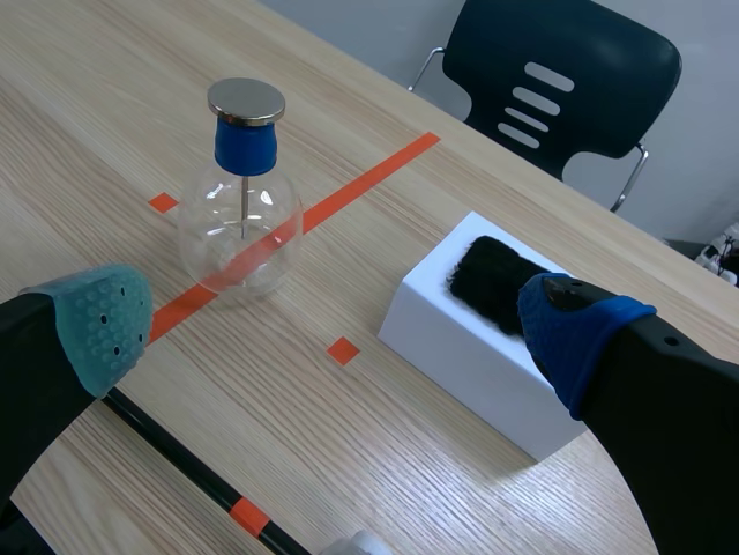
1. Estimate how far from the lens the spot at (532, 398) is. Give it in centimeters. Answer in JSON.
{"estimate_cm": 30.2}
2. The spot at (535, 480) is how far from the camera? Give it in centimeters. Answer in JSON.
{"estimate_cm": 32.9}
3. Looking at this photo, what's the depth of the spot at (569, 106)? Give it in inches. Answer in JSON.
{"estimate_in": 37.6}
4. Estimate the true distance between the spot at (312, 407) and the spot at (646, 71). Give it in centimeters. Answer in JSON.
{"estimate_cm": 90.3}
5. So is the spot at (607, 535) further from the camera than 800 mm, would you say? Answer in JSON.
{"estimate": false}
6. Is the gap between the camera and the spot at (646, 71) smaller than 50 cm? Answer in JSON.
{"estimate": false}
